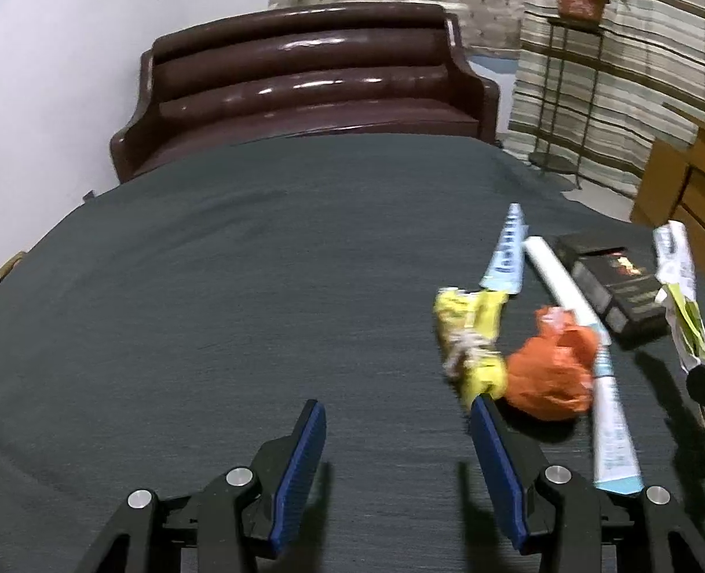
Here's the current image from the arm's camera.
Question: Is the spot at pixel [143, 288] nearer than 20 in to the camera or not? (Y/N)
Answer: Y

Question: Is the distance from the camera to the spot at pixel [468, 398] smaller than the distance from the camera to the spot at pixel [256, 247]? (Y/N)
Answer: Y

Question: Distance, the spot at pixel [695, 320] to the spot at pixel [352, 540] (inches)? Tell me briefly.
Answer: I'd say 7.4 in.

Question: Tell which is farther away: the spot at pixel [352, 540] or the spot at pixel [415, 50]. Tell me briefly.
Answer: Probably the spot at pixel [415, 50].

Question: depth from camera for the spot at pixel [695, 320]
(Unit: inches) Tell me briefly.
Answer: The depth is 4.5 in.

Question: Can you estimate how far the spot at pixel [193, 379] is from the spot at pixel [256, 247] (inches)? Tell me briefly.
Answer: Close to 4.6 in.

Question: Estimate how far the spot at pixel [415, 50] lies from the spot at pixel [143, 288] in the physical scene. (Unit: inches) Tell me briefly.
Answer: Looks like 79.9 in.

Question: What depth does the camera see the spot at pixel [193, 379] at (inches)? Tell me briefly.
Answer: About 6.6 in from the camera.

